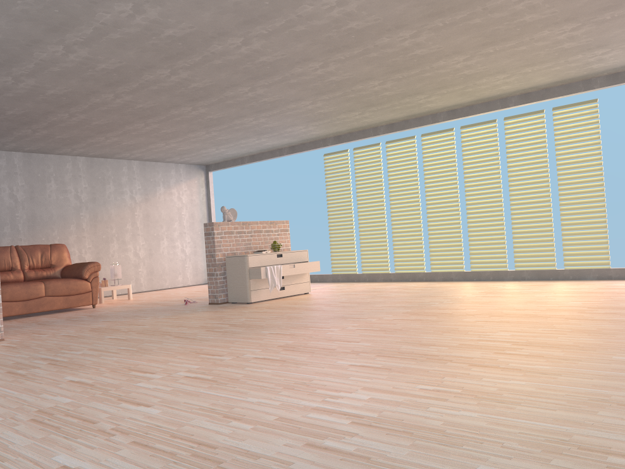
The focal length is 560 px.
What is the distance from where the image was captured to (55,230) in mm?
9310

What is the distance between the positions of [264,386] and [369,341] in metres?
1.21

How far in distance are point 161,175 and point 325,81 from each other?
5663mm

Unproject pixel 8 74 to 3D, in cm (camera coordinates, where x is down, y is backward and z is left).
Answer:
(-149, -524, 283)

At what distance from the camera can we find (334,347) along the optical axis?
3.75m

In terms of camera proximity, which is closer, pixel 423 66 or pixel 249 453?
pixel 249 453

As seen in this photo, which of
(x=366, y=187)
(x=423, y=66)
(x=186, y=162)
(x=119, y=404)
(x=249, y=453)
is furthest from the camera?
(x=186, y=162)

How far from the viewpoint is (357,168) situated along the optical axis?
924 centimetres

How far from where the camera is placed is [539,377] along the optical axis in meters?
2.63

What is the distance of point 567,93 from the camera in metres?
7.05

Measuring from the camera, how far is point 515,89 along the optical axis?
715cm

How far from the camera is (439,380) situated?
2704mm

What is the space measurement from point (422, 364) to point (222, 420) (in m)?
1.22

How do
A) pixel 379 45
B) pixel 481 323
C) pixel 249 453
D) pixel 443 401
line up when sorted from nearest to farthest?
pixel 249 453 → pixel 443 401 → pixel 481 323 → pixel 379 45

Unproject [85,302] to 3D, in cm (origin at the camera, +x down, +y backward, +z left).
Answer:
(94, -781, 315)

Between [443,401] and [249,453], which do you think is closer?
[249,453]

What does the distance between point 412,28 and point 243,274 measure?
3598 millimetres

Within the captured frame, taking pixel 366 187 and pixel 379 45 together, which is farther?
pixel 366 187

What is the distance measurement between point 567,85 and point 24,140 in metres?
7.47

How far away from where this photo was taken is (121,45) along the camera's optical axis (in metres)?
4.73

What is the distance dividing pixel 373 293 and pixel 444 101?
9.00 feet

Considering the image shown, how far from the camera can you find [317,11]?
4.31 metres

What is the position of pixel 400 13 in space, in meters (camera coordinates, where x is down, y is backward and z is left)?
(-1.75, -4.45, -0.70)
